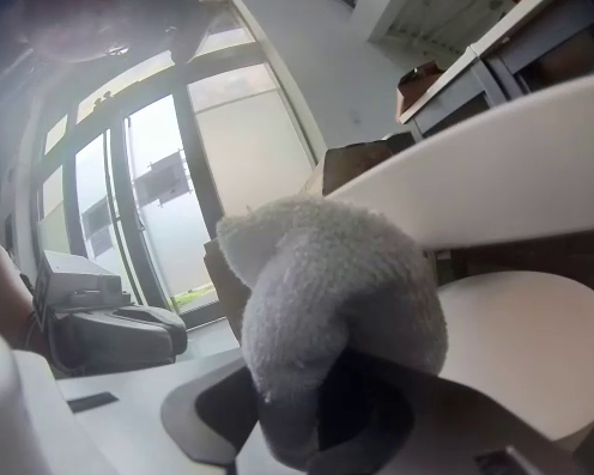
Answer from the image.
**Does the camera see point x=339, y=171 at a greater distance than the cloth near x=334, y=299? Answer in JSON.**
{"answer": true}

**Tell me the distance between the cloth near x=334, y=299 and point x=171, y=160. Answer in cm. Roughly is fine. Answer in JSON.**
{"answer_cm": 195}

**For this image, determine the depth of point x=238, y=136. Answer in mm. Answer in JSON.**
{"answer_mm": 1593}

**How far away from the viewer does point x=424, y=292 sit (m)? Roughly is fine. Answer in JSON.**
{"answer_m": 0.07}

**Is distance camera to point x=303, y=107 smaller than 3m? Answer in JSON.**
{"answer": true}

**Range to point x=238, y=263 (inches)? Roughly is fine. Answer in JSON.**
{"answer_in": 3}

